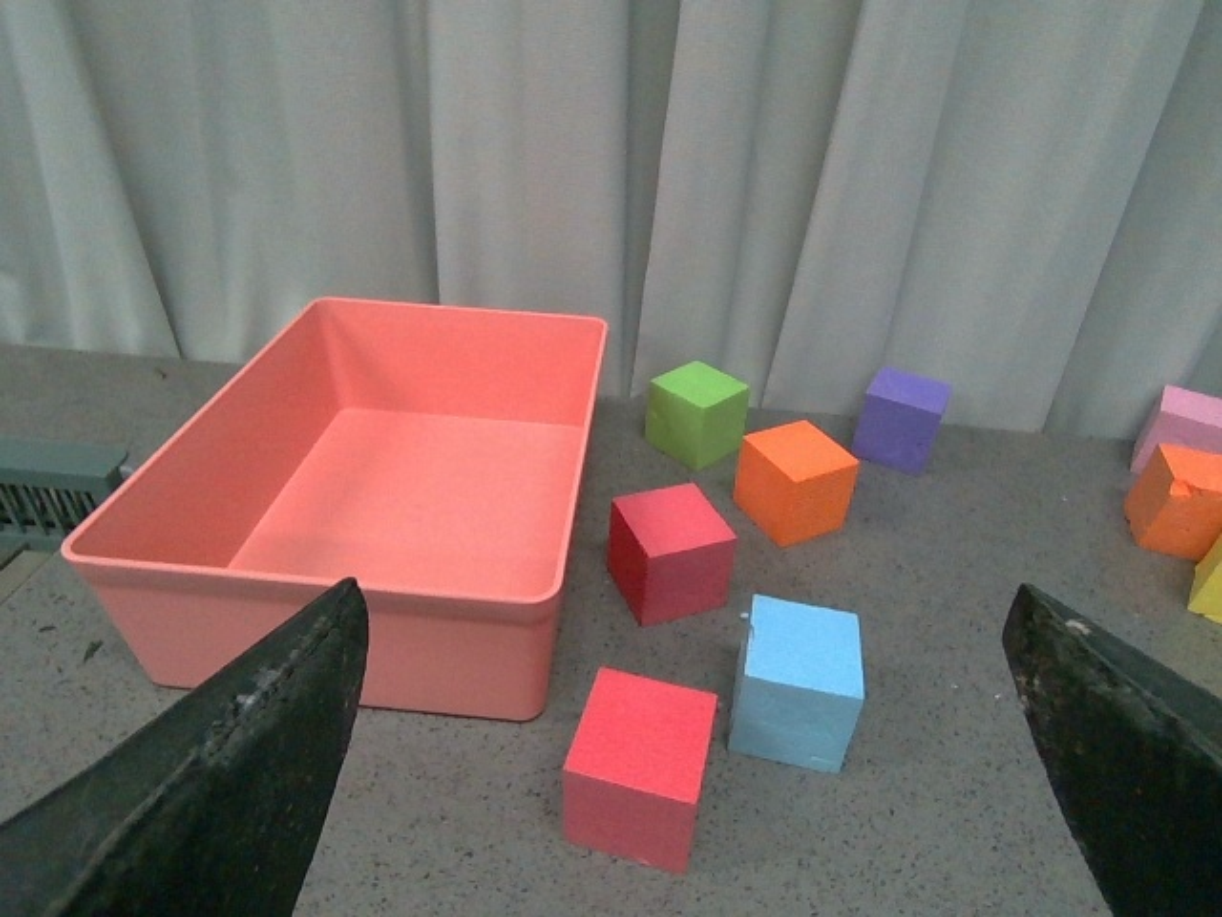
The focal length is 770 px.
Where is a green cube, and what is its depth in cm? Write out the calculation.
Position in the image: (697, 402)
Endpoints: (673, 457), (717, 370)
Size in pixels = √((717 − 673)² + (457 − 370)²) = 97 px
Physical size ≈ 8.3 cm
Depth = focal length × physical size ÷ size in pixels = 770 × 8.3 ÷ 97 = 65.9 cm
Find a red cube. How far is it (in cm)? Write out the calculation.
Position in the image: (673, 543)
Endpoints: (659, 490), (684, 615)
Size in pixels = √((684 − 659)² + (615 − 490)²) = 127 px
Physical size ≈ 8.2 cm
Depth = focal length × physical size ÷ size in pixels = 770 × 8.2 ÷ 127 = 49.7 cm
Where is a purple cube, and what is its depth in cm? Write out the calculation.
Position in the image: (905, 405)
Endpoints: (886, 464), (914, 375)
Size in pixels = √((914 − 886)² + (464 − 375)²) = 93 px
Physical size ≈ 8.2 cm
Depth = focal length × physical size ÷ size in pixels = 770 × 8.2 ÷ 93 = 67.9 cm
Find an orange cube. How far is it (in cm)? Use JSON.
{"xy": [795, 482], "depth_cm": 52.7}
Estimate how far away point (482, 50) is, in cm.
59.3
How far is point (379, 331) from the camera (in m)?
0.646
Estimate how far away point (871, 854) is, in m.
0.369
